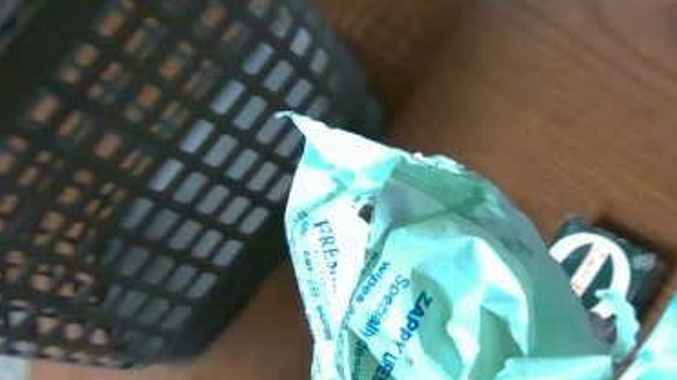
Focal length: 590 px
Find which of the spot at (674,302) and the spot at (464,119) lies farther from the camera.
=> It would be the spot at (464,119).
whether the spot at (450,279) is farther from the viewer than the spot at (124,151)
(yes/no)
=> no
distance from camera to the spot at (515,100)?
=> It's 450 millimeters away.
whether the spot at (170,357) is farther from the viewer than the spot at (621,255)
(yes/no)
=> yes
